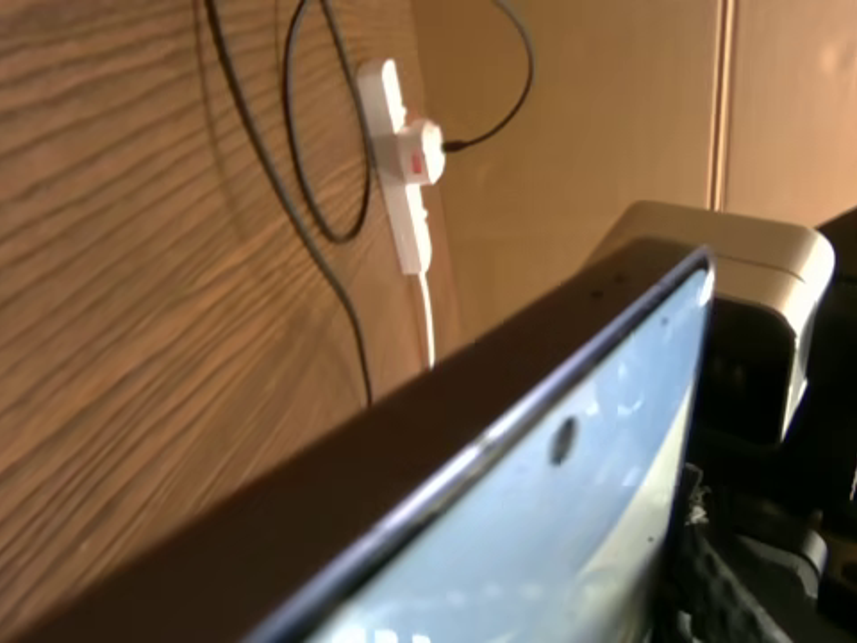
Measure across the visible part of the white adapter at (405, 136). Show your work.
True span ~ 20.0 cm
Edge pixels: (388, 59), (431, 251)
Apparent span = sqrt((431 - 388)**2 + (251 - 59)**2) = 197 px
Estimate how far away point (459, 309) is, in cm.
100.1
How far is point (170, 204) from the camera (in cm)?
22.4
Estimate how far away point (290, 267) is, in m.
0.329
